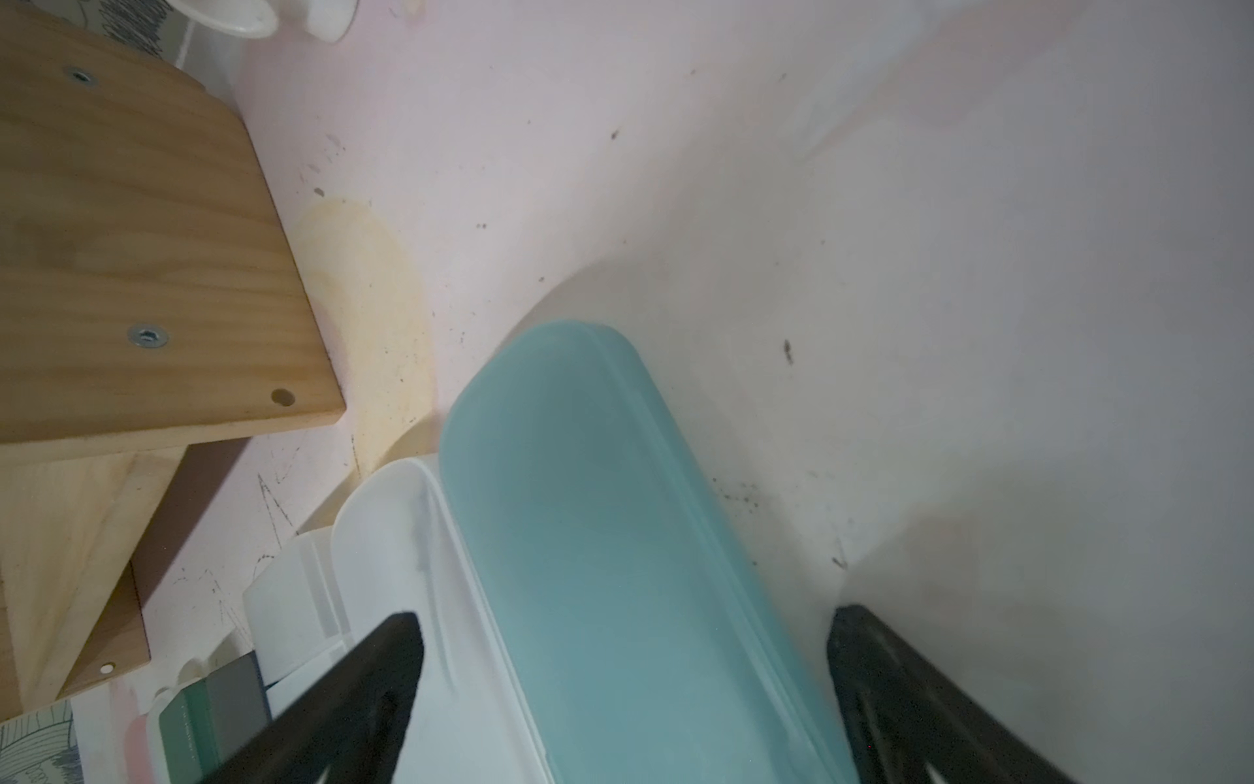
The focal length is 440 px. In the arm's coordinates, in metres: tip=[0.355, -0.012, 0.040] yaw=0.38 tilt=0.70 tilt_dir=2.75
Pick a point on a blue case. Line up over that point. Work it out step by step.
Blue case: at (610, 516)
Where the gripper would land: (652, 608)
Offset right in the picture ≈ -0.012 m
Offset up in the picture ≈ 0.020 m
Picture right, in the arm's axes = (cos(yaw), sin(yaw)) = (cos(0.38), sin(0.38)) = (0.929, 0.371)
Picture up, in the arm's axes = (-sin(yaw), cos(yaw)) = (-0.371, 0.929)
Move = offset right · picture right + offset up · picture up = -0.012 · (0.929, 0.371) + 0.020 · (-0.371, 0.929) = (-0.019, 0.014) m
Target = tip + move = (0.355, -0.012) + (-0.019, 0.014) = (0.336, 0.002) m
Length of the move = √((-0.019)² + 0.014²) = 0.024 m
Lined up already (within 0.02 m)? 0.024 ≥ 0.02, so no
